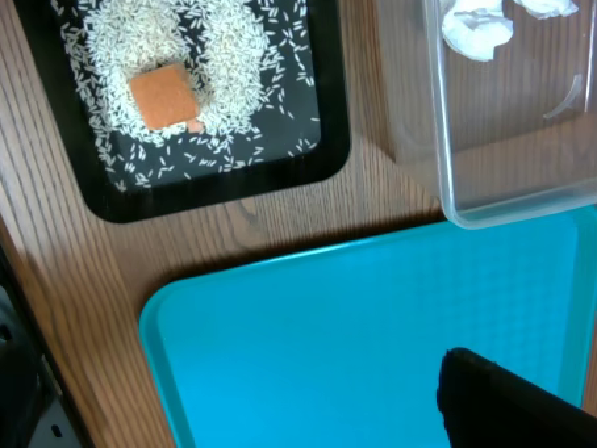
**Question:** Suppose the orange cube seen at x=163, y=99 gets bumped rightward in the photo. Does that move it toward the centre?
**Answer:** yes

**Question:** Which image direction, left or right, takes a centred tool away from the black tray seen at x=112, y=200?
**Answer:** right

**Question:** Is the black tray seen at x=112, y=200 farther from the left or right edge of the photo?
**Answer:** right

